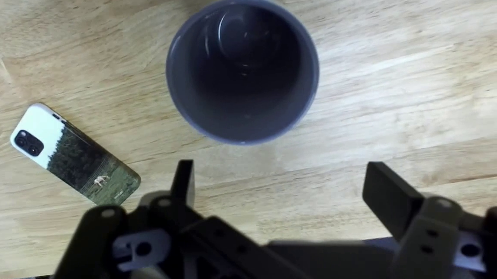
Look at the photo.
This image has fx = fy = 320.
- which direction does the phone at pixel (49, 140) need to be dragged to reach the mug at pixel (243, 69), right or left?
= right
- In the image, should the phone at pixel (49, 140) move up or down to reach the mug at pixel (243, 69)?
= up
